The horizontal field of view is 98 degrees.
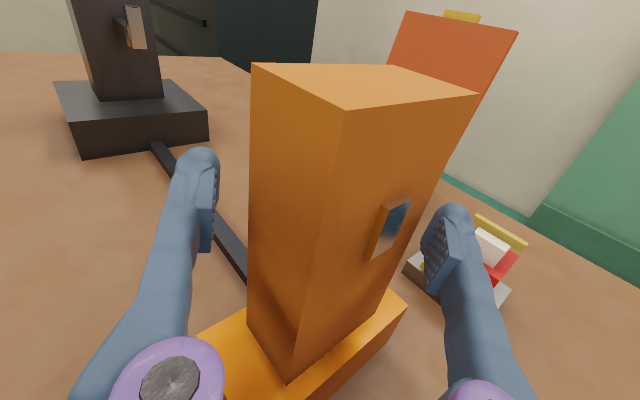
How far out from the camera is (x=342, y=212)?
82 millimetres

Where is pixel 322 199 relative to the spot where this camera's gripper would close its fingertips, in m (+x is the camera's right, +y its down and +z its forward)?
(-0.003, 0.000, -0.061)

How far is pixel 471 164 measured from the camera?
6.596 ft

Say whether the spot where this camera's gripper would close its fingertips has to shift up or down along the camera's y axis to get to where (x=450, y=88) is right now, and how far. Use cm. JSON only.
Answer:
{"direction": "up", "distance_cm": 4.0}

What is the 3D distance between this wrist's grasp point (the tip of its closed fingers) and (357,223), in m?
0.04

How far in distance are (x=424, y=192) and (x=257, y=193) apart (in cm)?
6.9

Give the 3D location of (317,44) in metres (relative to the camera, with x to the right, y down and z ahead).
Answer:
(-0.025, -1.552, 2.799)

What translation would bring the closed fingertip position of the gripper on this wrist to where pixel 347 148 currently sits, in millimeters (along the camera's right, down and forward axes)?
(3, -12, -69)

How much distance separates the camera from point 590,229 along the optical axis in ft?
4.92

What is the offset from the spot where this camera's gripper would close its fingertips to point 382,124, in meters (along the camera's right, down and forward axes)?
(0.012, -0.019, -0.064)

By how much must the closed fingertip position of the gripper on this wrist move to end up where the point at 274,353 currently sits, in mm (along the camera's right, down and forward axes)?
(-26, 76, 3)

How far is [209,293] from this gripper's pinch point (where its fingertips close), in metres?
0.15

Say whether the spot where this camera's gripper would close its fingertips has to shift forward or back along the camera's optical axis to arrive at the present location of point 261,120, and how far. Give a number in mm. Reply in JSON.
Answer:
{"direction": "back", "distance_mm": 49}

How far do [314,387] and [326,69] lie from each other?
14.6 cm

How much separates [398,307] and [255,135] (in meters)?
0.15

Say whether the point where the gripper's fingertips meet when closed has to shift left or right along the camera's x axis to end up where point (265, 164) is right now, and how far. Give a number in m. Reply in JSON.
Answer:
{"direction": "left", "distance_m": 0.022}

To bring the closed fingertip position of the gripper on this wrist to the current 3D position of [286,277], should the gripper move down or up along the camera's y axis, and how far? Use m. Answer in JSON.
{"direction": "down", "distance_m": 0.029}

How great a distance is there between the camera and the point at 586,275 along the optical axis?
1.070ft

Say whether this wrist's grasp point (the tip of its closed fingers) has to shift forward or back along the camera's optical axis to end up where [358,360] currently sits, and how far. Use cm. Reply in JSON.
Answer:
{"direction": "forward", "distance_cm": 4.2}

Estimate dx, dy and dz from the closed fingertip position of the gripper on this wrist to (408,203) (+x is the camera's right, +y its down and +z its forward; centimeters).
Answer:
(2.8, 0.1, -3.3)
